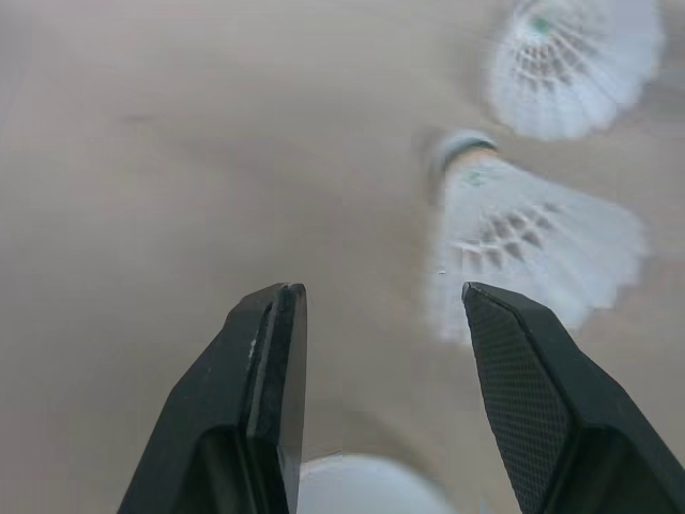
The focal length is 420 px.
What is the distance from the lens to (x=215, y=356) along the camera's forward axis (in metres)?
0.07

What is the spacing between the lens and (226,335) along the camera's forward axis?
0.07 meters

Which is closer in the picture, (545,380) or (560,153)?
(545,380)

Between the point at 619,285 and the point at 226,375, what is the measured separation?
0.414 feet

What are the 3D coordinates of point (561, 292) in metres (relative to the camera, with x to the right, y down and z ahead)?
(0.069, 0.011, 0.133)

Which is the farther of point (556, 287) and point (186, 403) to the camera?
point (556, 287)

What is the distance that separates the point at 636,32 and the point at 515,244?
13.0 centimetres

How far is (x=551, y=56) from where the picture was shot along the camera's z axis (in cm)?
18.4

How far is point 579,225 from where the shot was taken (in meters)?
0.14

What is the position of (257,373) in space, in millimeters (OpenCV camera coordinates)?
(-13, 17, 63)

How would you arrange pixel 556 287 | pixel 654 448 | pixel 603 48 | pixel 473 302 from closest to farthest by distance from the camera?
pixel 654 448 → pixel 473 302 → pixel 556 287 → pixel 603 48

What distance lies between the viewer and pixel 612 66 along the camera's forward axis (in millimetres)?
180

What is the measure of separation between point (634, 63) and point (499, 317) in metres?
0.17

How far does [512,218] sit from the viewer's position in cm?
14.6

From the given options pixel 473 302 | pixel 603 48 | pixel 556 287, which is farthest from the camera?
pixel 603 48

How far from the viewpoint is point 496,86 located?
177 mm

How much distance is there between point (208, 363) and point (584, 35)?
0.694 ft

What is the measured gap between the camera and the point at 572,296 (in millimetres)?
131

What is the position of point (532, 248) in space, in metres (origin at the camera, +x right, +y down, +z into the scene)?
(0.063, -0.003, 0.140)

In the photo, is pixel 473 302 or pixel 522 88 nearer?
pixel 473 302

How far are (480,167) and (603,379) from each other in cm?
10.7

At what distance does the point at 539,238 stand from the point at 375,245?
5.7 cm

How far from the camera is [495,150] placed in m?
0.16
